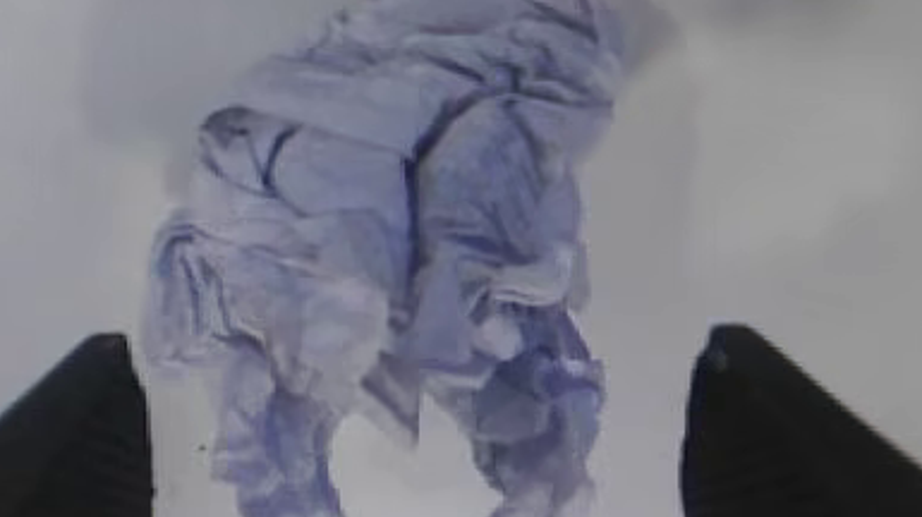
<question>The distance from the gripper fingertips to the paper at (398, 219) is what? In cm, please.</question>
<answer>1.8</answer>
